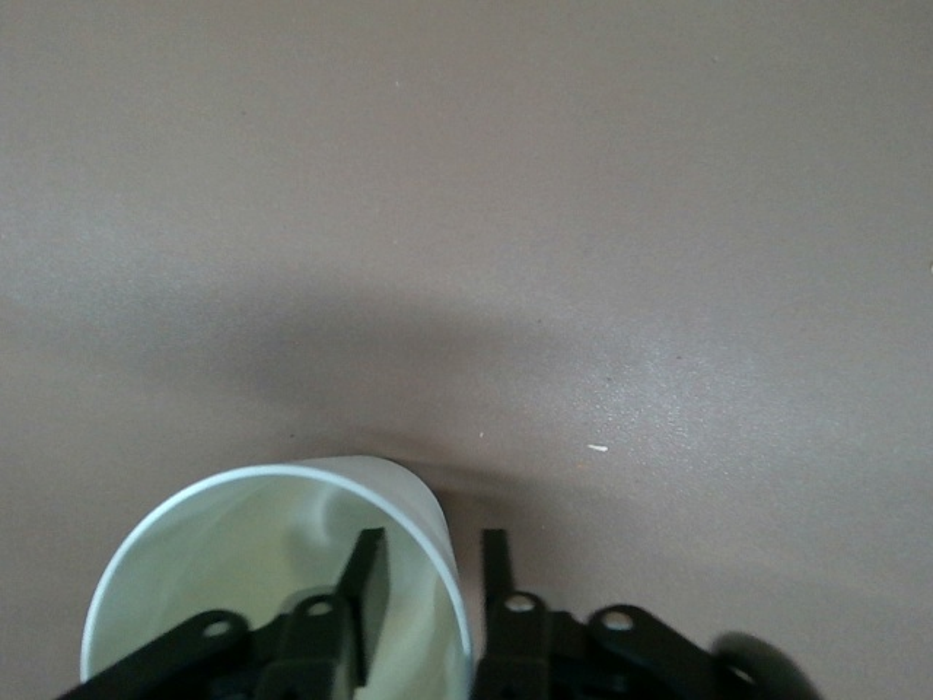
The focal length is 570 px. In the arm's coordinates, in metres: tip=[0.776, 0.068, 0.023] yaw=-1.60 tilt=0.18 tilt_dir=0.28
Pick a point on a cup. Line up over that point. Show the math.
Cup: pixel (251, 538)
Spot straight below the gripper: (439, 541)
Error right in the picture ≈ -0.053 m
Error up in the picture ≈ 0.005 m
Picture right, in the arm's axes = (cos(yaw), sin(yaw)) = (cos(-1.60), sin(-1.60)) = (-0.029, -1.000)
Picture up, in the arm's axes = (-sin(yaw), cos(yaw)) = (1.000, -0.029)
Move = error right × picture right + error up × picture up = -0.053 × (-0.029, -1.000) + 0.005 × (1.000, -0.029) = (0.007, 0.053) m
Target = tip + move = (0.776, 0.068) + (0.007, 0.053) = (0.783, 0.121) m
Distance to move = √(0.007² + 0.053²) = 0.053 m
Lined up already (within 0.02 m)? 0.053 ≥ 0.02, so no
